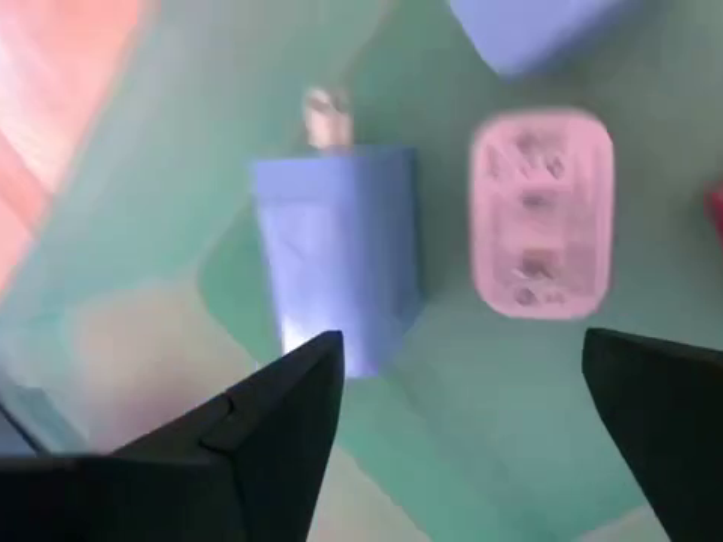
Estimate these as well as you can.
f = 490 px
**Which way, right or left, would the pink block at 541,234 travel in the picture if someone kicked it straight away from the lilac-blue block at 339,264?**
right

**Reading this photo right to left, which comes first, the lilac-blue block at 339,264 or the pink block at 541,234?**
the pink block

